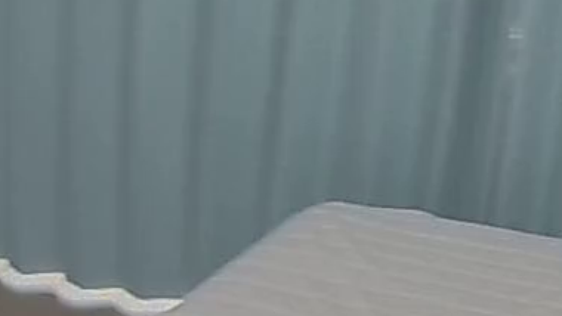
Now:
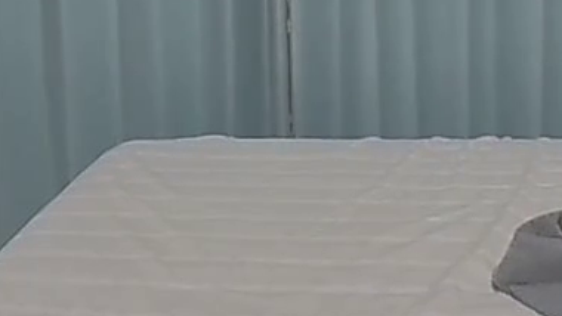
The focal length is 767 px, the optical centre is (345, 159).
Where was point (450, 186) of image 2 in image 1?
out of view
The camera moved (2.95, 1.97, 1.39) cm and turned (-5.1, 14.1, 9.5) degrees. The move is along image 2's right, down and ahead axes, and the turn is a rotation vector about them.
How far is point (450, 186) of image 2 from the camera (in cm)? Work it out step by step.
In image 1: out of view, so can't triangulate
Depth: about 118.8 cm
